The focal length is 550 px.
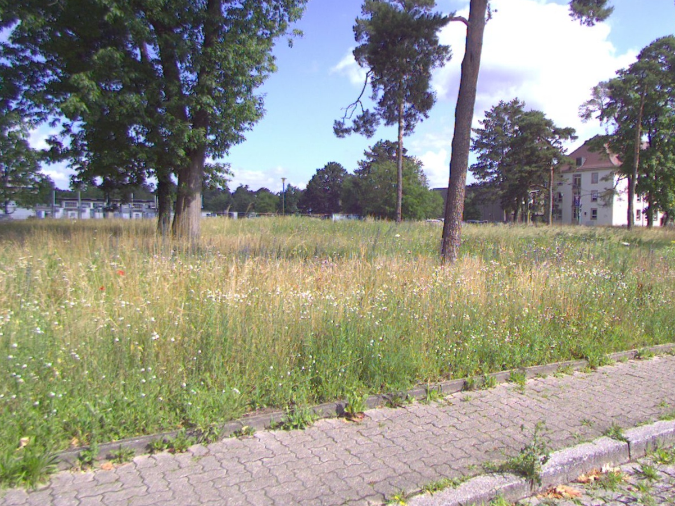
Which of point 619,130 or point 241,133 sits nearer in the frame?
point 241,133

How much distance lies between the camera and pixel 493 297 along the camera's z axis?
20.1 ft

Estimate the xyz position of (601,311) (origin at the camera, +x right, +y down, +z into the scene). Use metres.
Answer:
(3.14, 0.67, 6.51)

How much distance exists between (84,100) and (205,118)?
5.09 metres

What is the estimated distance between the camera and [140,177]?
25369 millimetres

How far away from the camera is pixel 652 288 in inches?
286

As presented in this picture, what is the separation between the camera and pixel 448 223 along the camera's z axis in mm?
15686

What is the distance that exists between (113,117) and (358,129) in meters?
15.0

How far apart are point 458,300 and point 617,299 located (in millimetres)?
2840

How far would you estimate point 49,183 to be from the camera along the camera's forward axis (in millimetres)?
73670

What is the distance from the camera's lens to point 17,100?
2293 cm

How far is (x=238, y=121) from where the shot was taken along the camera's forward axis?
2574 centimetres

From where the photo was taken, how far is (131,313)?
14.3 ft

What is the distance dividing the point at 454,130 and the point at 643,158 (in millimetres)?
53704

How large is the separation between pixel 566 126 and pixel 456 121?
52.8 metres

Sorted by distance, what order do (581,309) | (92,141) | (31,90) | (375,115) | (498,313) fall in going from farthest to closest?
(92,141) > (31,90) > (375,115) > (581,309) > (498,313)

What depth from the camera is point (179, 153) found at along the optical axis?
23.8 meters

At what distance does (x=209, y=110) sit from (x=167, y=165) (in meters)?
3.50

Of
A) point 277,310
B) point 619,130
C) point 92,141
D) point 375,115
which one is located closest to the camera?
point 277,310

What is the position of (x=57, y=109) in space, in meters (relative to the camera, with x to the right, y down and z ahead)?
(-11.31, -5.61, 22.59)

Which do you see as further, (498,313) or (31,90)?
(31,90)

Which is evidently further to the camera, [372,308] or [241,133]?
[241,133]

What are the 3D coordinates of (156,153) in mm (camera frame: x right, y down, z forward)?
(-8059, -4274, 24790)
